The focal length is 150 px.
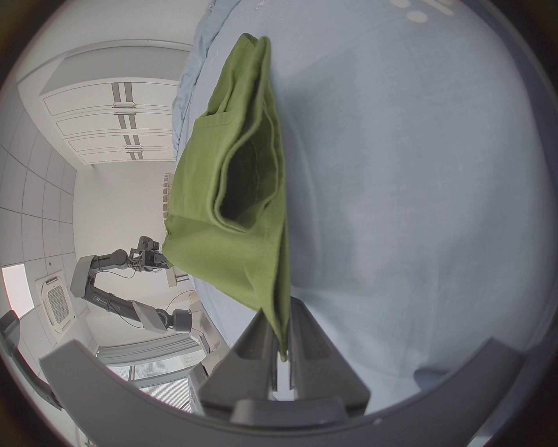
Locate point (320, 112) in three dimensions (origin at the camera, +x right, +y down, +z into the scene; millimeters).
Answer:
(21, -55, 63)

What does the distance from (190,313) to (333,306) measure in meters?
0.571

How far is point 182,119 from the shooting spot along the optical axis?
2.199ft

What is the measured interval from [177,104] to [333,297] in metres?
1.079

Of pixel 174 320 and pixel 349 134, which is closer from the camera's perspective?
pixel 349 134

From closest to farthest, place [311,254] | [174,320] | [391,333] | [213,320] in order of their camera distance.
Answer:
[391,333]
[311,254]
[213,320]
[174,320]

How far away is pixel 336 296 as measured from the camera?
0.068 metres

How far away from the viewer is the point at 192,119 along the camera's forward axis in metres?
0.378

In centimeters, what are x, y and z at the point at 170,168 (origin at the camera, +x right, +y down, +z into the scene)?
(-178.8, -92.3, 208.8)

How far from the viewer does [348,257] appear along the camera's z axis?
0.062 meters

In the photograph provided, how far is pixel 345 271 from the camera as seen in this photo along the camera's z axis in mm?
63

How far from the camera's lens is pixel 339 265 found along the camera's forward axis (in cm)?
6.5

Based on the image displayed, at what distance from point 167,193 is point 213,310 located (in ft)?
1.354

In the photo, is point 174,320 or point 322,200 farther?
point 174,320

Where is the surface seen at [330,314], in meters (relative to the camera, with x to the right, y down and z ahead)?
(0.028, 0.048, 0.070)

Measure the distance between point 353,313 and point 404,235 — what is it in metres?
0.042

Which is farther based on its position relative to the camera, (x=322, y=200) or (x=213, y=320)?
(x=213, y=320)

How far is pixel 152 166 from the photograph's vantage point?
1882 mm

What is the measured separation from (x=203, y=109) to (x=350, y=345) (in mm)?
431

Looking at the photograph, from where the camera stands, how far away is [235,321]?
0.637 feet

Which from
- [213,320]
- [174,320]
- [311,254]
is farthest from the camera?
[174,320]

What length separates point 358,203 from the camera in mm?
56
